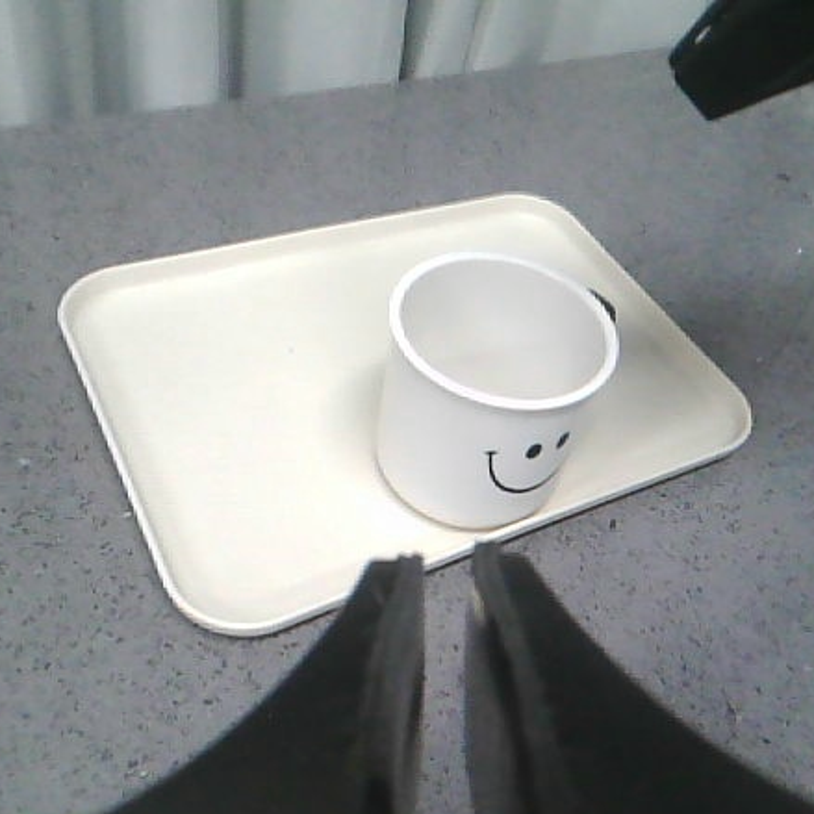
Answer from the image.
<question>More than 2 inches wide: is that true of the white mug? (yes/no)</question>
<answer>Yes.</answer>
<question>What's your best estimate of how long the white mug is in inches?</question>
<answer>Roughly 4.6 inches at its longest.</answer>
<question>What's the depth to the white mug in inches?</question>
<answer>Looks like 16.5 inches.</answer>
